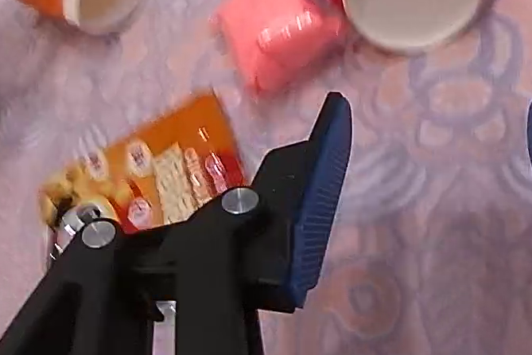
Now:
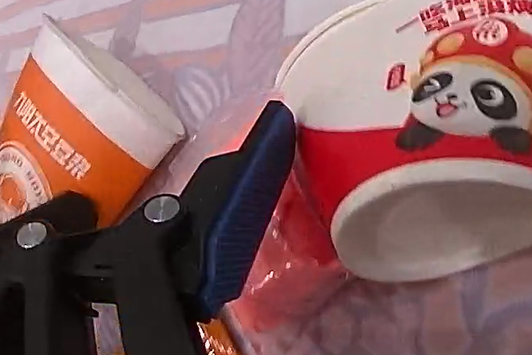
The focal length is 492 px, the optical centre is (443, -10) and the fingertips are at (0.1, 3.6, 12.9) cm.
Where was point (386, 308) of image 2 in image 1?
[353, 78]
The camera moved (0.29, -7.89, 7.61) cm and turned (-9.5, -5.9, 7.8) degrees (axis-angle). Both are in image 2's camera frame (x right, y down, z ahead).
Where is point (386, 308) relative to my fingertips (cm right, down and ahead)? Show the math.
Match in image 1: (353, 78)
Lens distortion: too large to triangulate
Depth ≈ 11.0 cm
Right of the camera ≈ -1.5 cm
Down from the camera ≈ 8.4 cm
Offset = (right, down, depth) − fingertips = (-1.5, 8.4, 11.0) − (0.1, 3.6, 12.9) = (-1.6, 4.8, -1.9) cm
Between the fingers? no
